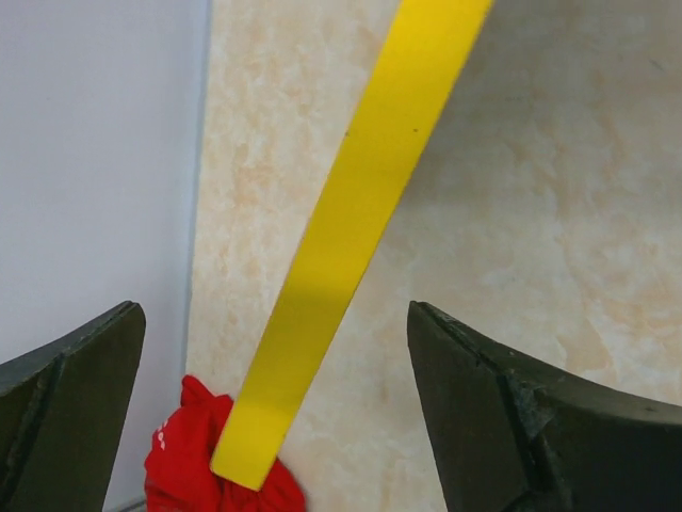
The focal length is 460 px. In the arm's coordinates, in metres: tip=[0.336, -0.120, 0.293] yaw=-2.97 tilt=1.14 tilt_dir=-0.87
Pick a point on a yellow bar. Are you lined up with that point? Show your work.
Yellow bar: pixel (435, 29)
Spot straight below the gripper: (307, 312)
Error right in the picture ≈ 0.048 m
Error up in the picture ≈ 0.082 m
Picture right, in the arm's axes = (cos(yaw), sin(yaw)) = (cos(-2.97), sin(-2.97)) = (-0.985, -0.171)
Picture up, in the arm's axes = (-sin(yaw), cos(yaw)) = (0.171, -0.985)
Move = error right * picture right + error up * picture up = 0.048 * (-0.985, -0.171) + 0.082 * (0.171, -0.985) = (-0.033, -0.089) m
New position = tip + move = (0.336, -0.120) + (-0.033, -0.089) = (0.303, -0.209) m
Length of the move = sqrt((-0.033)^2 + (-0.089)^2) = 0.095 m
Lined up (within 0.02 m)? 0.095 >= 0.02, so no
